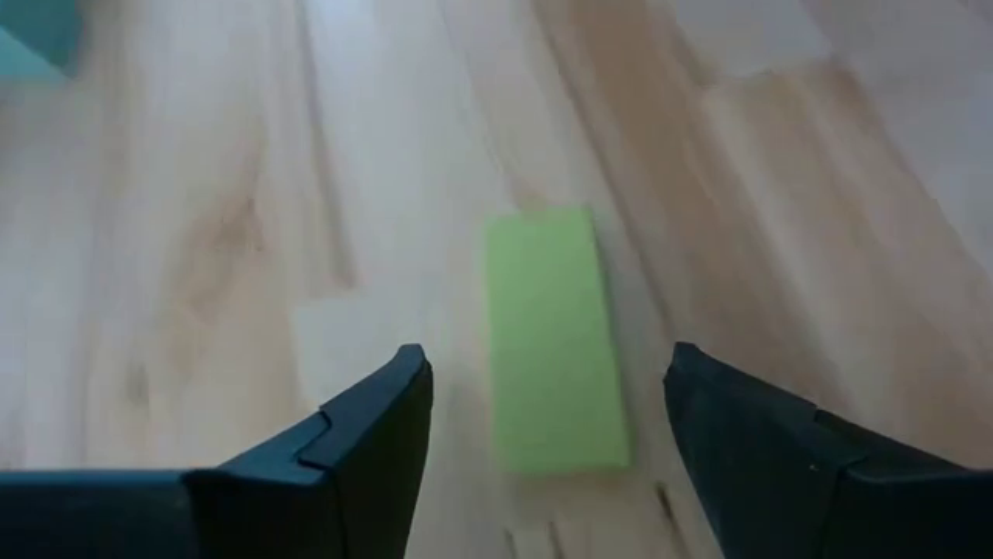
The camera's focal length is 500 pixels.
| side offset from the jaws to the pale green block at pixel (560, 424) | Right 5 mm |
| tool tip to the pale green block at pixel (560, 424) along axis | 8 mm |
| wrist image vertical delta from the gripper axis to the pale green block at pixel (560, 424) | Down 19 mm |
